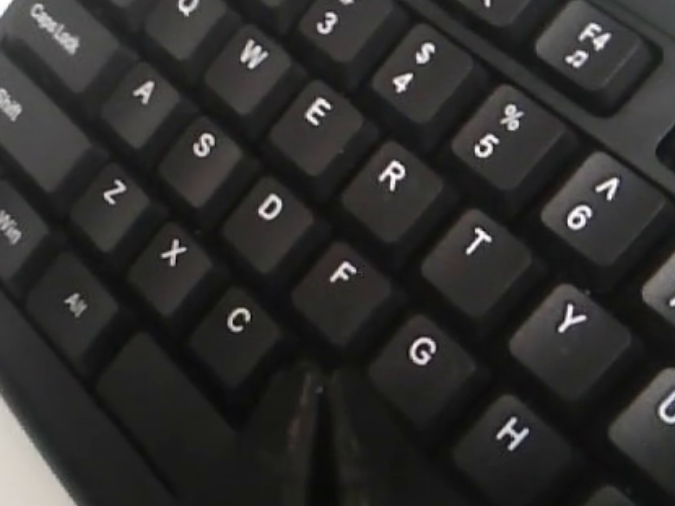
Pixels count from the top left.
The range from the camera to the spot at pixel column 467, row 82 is 139 millimeters.
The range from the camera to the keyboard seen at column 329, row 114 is 146 millimeters.
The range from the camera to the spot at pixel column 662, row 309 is 123 millimeters.
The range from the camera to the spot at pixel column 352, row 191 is 142 millimeters.
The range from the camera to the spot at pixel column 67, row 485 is 163 millimeters.
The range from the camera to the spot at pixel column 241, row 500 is 78 millimeters.
